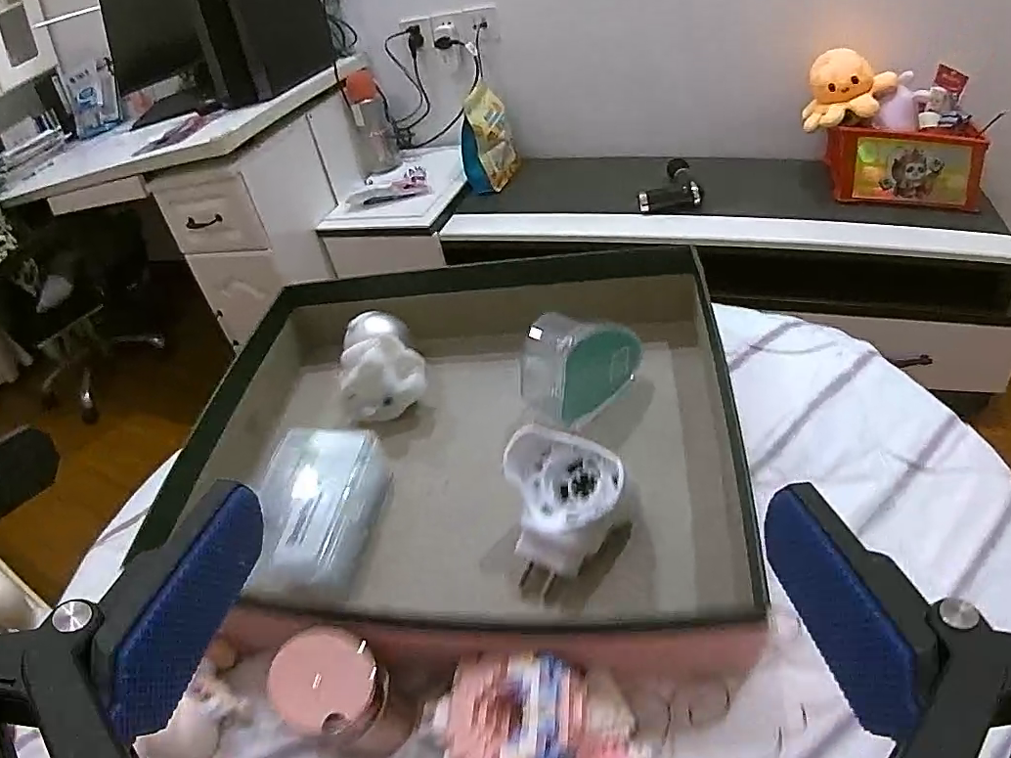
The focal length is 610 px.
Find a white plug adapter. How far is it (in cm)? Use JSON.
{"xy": [566, 504], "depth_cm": 25.0}
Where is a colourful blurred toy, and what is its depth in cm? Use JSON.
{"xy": [542, 724], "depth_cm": 16.6}
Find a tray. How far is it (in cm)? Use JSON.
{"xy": [727, 434], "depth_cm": 25.1}
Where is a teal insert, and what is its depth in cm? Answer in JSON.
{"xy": [581, 367], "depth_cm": 30.6}
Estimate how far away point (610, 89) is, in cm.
128.7
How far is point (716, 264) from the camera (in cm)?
105.7
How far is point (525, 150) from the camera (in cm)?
145.2
